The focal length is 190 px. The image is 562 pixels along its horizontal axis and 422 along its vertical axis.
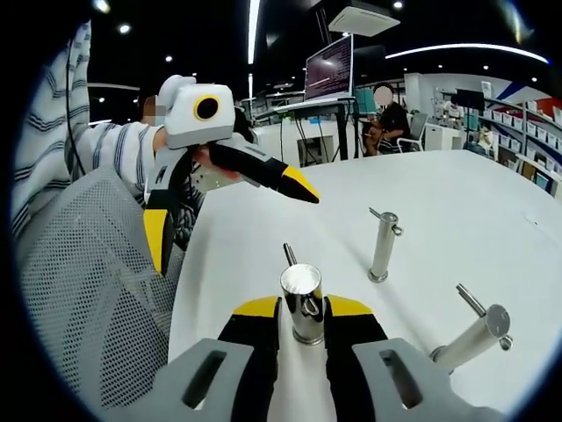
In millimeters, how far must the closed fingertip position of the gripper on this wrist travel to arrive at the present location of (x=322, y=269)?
50

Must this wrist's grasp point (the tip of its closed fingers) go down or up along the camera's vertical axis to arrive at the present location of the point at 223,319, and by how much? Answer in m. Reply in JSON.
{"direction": "down", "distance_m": 0.025}

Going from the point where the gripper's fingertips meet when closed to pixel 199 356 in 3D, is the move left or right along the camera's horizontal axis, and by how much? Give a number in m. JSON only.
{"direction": "left", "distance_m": 0.036}

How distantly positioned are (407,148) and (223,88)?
2.121m

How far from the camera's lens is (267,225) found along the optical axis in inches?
9.78

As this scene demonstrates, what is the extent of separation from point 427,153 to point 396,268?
59.2 centimetres

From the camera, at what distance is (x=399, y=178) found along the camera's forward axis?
338 millimetres

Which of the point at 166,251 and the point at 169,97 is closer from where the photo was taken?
the point at 166,251

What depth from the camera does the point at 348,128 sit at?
180.2 centimetres

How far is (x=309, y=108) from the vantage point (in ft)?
1.504

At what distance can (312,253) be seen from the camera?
19.0cm

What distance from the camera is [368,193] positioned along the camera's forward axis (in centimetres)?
29.2

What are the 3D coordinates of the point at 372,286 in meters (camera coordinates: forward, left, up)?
(0.141, -0.068, -0.061)

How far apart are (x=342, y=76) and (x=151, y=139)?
55.4 cm

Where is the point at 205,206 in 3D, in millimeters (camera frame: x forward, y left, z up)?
(337, 170, 17)

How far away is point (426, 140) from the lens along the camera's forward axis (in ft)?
7.982

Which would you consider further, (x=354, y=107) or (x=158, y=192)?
(x=354, y=107)

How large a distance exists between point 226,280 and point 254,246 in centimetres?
5.6

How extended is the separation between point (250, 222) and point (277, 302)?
0.173 m

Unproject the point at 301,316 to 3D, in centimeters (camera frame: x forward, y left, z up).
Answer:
(9.0, -0.5, -5.4)

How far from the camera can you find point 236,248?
0.212 m

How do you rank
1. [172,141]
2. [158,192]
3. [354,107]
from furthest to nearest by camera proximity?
[354,107], [172,141], [158,192]

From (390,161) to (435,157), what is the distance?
8.53 inches

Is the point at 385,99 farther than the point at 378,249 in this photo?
Yes

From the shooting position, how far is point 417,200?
0.250m

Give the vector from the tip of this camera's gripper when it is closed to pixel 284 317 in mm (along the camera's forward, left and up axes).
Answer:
(3, 10, -18)

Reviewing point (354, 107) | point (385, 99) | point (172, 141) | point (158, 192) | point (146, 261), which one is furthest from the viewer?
point (385, 99)
